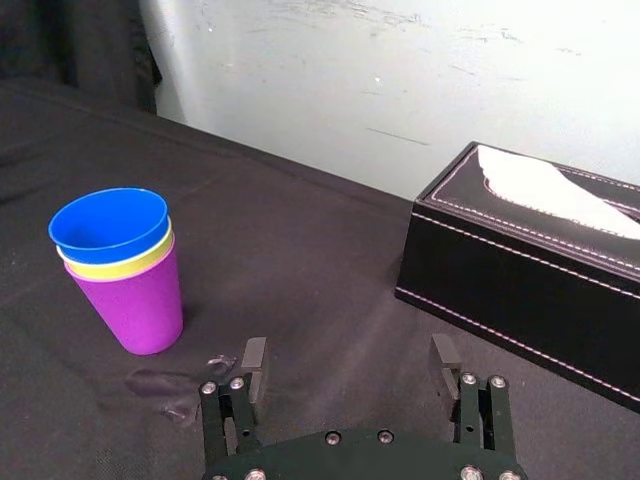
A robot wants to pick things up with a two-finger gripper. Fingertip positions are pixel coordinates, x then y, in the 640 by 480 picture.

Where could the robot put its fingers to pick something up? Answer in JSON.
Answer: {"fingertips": [[47, 278], [190, 233]]}

